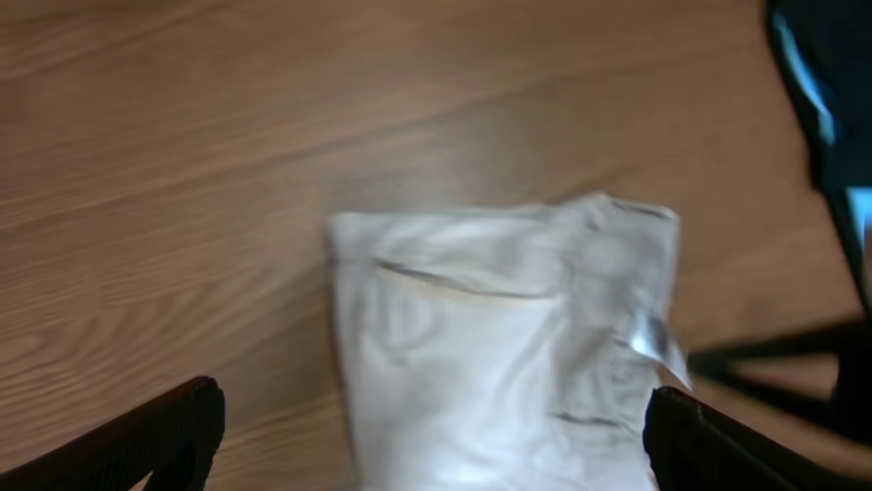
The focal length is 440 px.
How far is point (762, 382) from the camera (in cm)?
21.6
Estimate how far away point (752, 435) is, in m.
0.071
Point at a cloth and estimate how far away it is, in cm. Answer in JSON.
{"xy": [504, 302], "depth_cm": 33.9}
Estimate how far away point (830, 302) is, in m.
0.446
